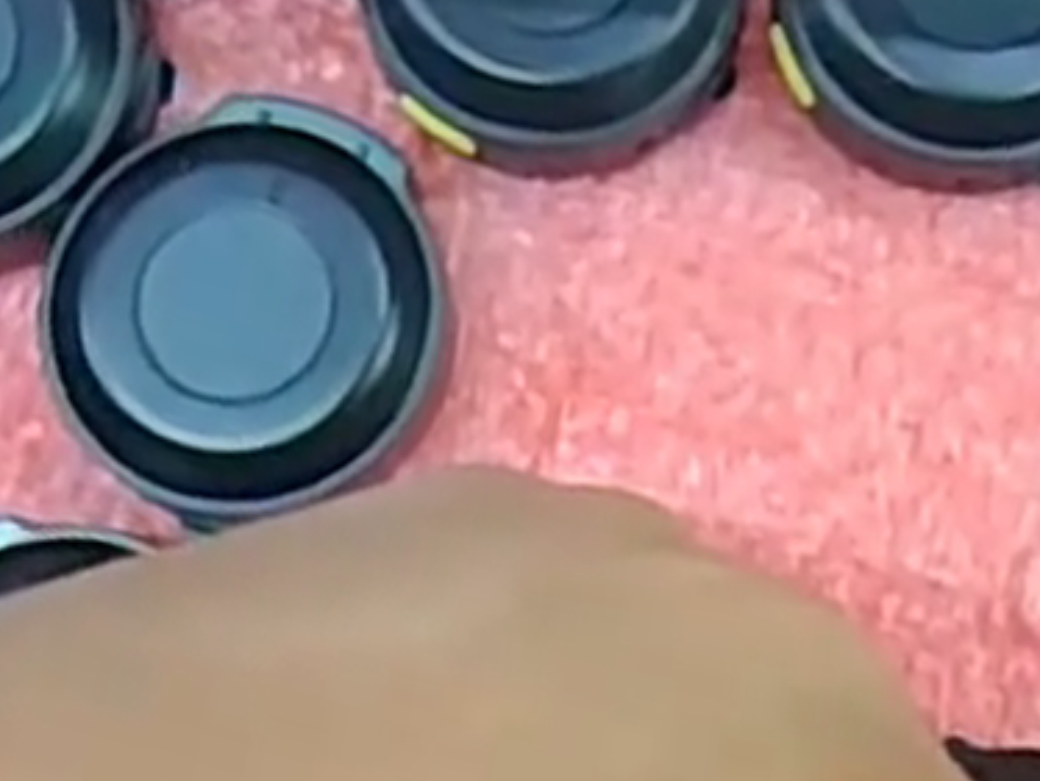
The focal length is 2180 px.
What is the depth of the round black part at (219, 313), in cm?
16.2
